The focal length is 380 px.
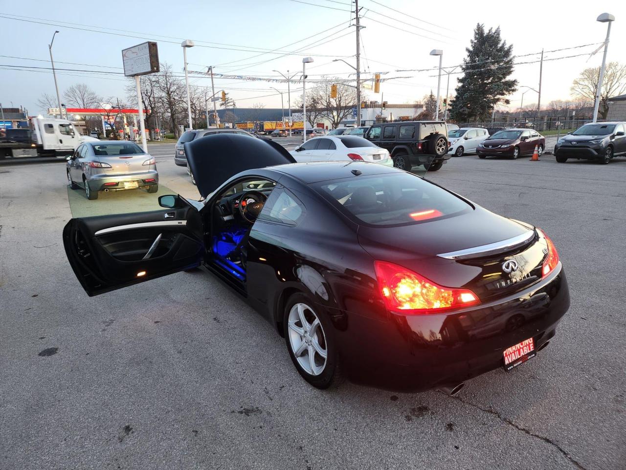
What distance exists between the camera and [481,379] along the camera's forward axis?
2691 millimetres

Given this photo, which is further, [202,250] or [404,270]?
[202,250]

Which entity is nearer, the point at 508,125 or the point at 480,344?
the point at 480,344

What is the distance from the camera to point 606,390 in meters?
2.53

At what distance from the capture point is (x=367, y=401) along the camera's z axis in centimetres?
253

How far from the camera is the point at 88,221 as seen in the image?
10.6 ft

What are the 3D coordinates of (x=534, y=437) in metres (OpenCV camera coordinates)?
(1.26, 1.15, 2.18)

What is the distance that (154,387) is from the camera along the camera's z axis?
8.91 ft

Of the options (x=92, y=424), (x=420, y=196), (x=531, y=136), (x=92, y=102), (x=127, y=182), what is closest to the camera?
(x=92, y=424)

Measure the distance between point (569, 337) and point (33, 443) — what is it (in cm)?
389

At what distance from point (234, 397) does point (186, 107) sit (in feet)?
214

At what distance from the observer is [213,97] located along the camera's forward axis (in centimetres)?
5566

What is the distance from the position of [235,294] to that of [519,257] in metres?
2.34

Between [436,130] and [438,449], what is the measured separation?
13.9m

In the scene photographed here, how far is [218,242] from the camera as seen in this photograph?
4.34m

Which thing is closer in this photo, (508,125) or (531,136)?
(531,136)

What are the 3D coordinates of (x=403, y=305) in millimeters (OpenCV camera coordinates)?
(480, 371, 2020)

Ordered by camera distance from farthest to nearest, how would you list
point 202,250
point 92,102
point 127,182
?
1. point 92,102
2. point 127,182
3. point 202,250

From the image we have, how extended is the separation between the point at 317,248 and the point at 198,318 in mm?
1851

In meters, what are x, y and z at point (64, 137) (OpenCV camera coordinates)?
(-13.04, -5.11, 20.02)

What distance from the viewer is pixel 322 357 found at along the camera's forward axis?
2.62 m

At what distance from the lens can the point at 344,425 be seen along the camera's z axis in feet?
7.66

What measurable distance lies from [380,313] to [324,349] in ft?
2.16
